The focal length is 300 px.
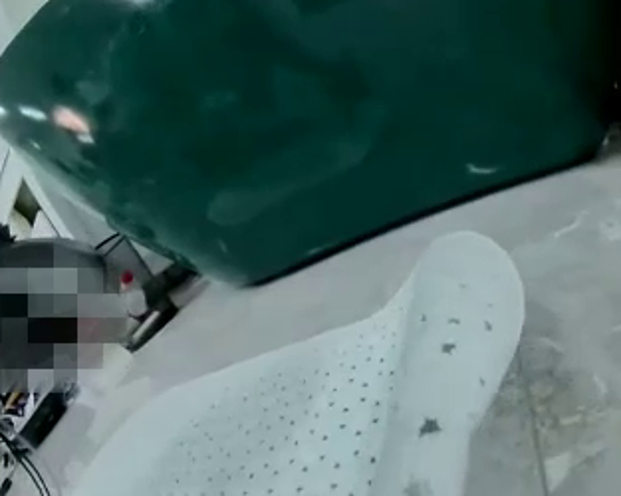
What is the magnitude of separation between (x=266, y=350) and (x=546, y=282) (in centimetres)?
27.9

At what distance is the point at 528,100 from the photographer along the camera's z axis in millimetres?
337

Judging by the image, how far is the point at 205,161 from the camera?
443 mm

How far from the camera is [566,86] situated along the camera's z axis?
31.6cm

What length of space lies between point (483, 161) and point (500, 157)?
27 millimetres

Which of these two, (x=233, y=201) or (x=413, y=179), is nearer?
(x=413, y=179)

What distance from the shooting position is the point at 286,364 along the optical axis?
251 millimetres

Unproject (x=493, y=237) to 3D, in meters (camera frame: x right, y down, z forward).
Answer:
(0.189, -0.022, 0.288)

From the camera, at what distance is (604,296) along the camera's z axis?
0.135 m

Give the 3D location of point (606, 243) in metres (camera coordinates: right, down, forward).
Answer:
(0.240, -0.024, 0.180)

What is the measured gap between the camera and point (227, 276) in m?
0.571

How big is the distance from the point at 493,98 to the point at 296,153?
0.261 metres

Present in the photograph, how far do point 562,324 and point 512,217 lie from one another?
207 mm

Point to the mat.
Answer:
(435,393)

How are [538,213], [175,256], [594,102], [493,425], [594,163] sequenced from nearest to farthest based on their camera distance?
[493,425]
[538,213]
[594,102]
[594,163]
[175,256]

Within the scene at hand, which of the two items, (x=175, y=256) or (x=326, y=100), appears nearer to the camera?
(x=326, y=100)

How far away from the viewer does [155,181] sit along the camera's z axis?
46.8 centimetres

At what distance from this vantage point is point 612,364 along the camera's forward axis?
3.64 inches
